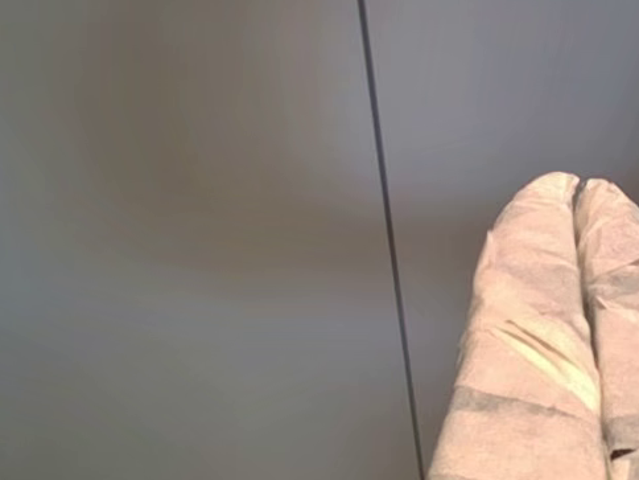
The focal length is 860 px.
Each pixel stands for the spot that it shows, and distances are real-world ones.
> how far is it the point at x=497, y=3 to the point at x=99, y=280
My estimate is 42.2cm.
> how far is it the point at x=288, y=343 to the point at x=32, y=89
My estimate is 32.3cm.
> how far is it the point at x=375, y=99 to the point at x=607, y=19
My estimate is 17.5cm.
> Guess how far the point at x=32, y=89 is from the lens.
Roughly 65.0cm from the viewpoint.
